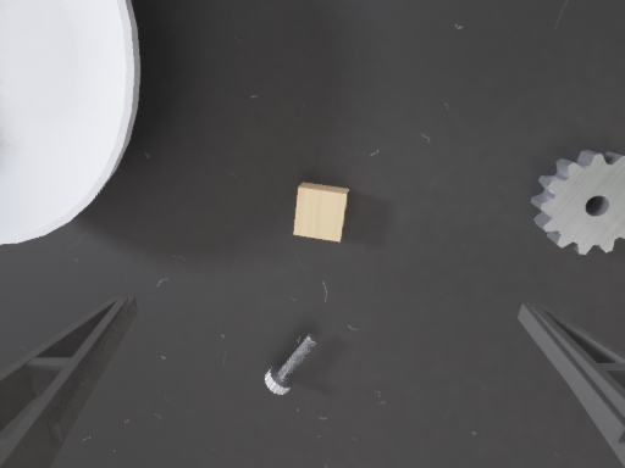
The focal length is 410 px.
Prompt: please estimate depth for the gear at (573, 196)
Response: The gear at (573, 196) sits about 0.163 meters away.

Prompt: please estimate depth for point (338, 350)
Response: Point (338, 350) sits about 0.214 meters away.

Prompt: please estimate depth for the bolt at (282, 373)
Response: The bolt at (282, 373) sits about 0.213 meters away.

